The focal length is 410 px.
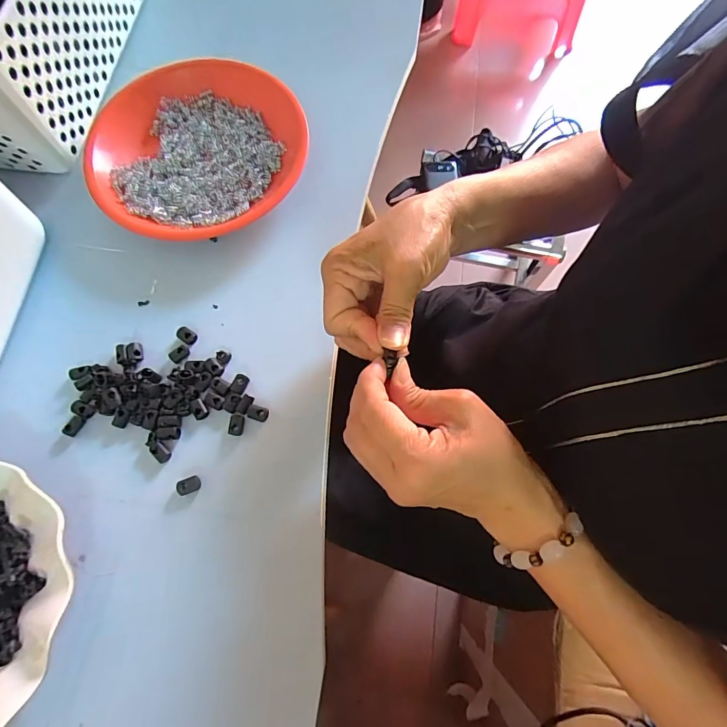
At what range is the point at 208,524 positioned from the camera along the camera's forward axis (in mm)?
285

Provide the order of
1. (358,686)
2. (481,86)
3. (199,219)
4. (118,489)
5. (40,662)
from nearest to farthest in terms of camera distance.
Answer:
(40,662), (118,489), (199,219), (358,686), (481,86)

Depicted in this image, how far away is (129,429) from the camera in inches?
12.11

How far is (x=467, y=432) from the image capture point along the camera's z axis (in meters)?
0.227

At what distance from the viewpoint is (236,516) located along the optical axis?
0.288m

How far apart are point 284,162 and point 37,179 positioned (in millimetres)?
229

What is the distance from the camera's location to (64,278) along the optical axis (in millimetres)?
353

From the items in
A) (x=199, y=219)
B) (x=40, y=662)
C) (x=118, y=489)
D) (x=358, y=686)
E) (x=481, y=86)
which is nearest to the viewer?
(x=40, y=662)

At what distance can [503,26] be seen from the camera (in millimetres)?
1212

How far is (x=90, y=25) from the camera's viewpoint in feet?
1.215

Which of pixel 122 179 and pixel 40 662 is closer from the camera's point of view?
pixel 40 662

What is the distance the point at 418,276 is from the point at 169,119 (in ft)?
1.053

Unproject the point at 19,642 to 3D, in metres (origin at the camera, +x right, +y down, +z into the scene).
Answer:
(-0.211, 0.171, 0.249)

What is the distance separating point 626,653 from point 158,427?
34.3cm

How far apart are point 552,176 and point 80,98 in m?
0.425

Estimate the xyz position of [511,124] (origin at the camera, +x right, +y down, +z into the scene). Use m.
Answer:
(0.520, -0.837, 1.425)

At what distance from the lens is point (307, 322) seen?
34.9cm

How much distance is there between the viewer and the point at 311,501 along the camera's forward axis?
11.66 inches

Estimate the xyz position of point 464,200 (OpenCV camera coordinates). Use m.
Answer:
(0.068, -0.110, 0.275)

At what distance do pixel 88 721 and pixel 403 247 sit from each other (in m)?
0.345

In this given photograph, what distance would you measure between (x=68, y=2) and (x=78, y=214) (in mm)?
172

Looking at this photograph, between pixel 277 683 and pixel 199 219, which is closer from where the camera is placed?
pixel 277 683

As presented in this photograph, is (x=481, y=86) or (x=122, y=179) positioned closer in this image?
(x=122, y=179)
